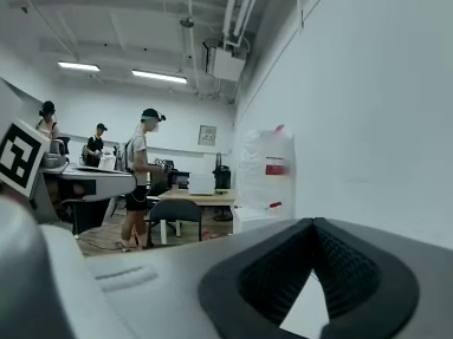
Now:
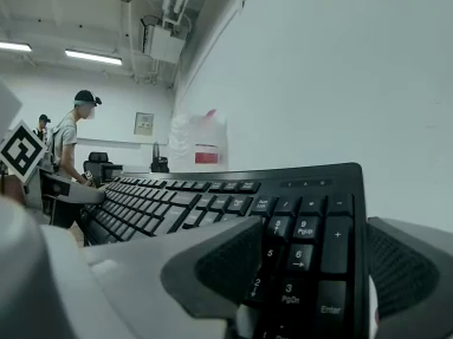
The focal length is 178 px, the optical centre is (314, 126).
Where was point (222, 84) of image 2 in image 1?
[288, 101]
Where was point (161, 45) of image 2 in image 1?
[223, 65]
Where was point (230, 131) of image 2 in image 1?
[297, 145]
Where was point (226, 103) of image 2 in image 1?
[293, 119]
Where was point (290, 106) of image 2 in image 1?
[364, 124]
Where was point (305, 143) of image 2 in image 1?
[382, 160]
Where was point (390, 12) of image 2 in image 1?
out of view
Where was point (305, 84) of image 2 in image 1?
[380, 102]
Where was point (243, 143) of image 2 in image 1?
[312, 157]
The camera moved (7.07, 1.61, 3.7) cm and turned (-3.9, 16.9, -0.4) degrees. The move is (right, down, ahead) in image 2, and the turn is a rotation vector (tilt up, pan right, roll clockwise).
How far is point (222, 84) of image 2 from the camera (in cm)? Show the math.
Match in image 1: (288, 101)
Lens distortion: too large to triangulate
Depth by eye ≈ 112.4 cm
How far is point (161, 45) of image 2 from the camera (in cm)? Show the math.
Match in image 1: (223, 65)
Lens distortion: too large to triangulate
Depth by eye ≈ 223.7 cm
